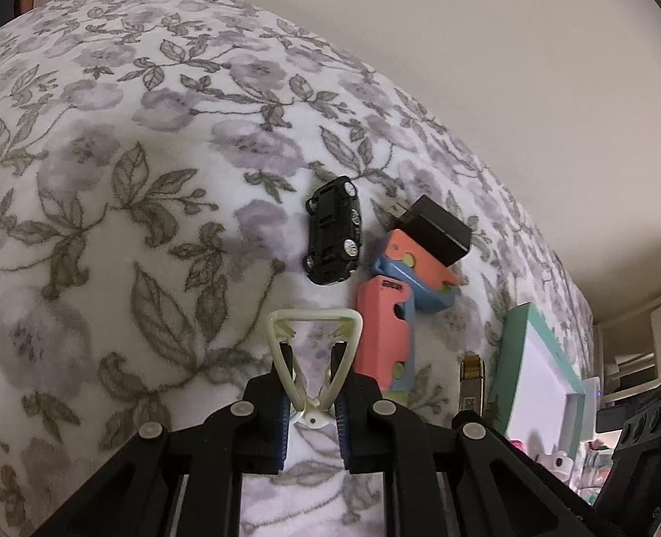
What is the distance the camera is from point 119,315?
12.1 cm

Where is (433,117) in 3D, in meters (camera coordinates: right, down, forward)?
(0.157, -0.225, 0.383)

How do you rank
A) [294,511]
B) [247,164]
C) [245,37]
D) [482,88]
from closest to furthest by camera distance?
[294,511] < [247,164] < [245,37] < [482,88]

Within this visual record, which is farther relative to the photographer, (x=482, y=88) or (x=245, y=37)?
(x=482, y=88)

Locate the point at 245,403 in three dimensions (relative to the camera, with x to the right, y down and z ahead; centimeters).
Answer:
(-2.4, 3.9, 7.7)

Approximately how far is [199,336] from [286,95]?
232 millimetres

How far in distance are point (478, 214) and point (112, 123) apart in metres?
0.377

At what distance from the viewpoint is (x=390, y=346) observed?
16.7 cm

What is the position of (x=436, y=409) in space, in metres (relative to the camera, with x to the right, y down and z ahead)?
(0.079, 0.102, 0.190)

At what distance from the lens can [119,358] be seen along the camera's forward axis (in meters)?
0.113

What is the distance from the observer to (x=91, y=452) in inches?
3.39

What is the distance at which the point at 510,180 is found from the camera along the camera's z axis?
0.408 metres

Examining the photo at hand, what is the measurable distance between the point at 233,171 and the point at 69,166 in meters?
0.119

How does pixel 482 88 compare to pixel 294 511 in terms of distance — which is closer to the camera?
pixel 294 511

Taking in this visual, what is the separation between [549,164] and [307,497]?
0.533 metres

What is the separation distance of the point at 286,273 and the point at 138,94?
7.68 inches

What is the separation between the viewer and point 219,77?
0.726 feet

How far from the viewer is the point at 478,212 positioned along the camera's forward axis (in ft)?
1.060

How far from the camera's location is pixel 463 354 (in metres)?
0.222

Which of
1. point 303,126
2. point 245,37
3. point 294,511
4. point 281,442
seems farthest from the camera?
point 245,37

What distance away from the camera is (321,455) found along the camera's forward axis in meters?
0.142

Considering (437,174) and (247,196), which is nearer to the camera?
(247,196)

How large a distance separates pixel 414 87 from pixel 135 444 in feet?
1.605
